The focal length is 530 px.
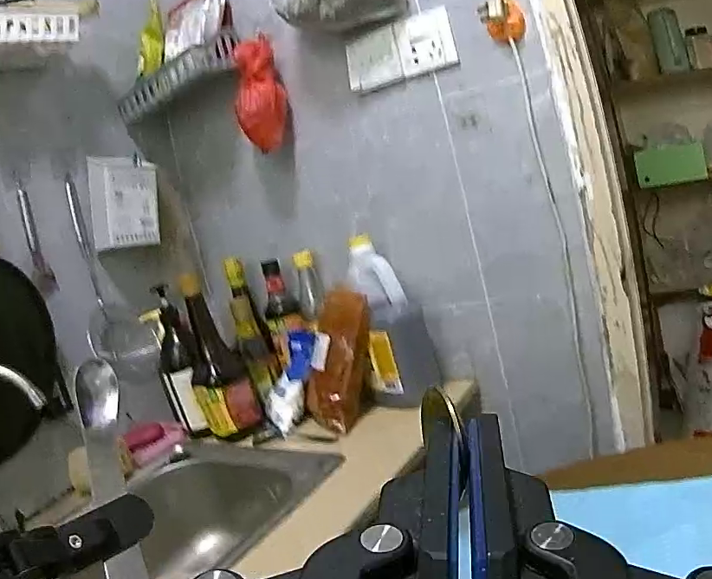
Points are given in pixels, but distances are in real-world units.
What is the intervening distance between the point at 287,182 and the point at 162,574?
0.669 m

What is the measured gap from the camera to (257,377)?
0.871 meters

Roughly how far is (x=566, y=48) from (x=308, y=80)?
0.408m

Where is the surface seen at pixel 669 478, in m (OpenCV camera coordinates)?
(0.261, 0.164, 0.377)

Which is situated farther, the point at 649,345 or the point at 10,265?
the point at 649,345

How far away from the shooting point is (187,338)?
86.1 centimetres

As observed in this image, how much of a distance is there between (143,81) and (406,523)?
975 millimetres

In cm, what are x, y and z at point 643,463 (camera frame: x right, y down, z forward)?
(25.7, 16.1, 41.7)

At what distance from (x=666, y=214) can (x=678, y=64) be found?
56.6 centimetres

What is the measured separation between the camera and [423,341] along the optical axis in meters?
0.768

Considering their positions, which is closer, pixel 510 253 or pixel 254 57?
pixel 510 253

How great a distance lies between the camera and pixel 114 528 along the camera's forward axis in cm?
18.1

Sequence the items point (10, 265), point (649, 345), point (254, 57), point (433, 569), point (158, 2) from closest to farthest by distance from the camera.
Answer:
point (433, 569) → point (10, 265) → point (649, 345) → point (254, 57) → point (158, 2)

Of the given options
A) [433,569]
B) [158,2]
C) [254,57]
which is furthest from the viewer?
[158,2]

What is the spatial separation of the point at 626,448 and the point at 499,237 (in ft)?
1.236

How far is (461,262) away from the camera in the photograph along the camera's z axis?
2.505ft

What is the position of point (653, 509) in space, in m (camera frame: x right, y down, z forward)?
(0.232, 0.179, 0.353)

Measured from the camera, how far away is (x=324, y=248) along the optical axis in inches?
34.88

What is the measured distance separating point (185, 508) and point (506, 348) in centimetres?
56.9

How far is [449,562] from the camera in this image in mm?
77

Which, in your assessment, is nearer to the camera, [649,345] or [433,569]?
[433,569]

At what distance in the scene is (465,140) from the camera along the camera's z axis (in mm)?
711

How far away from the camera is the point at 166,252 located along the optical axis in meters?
0.986
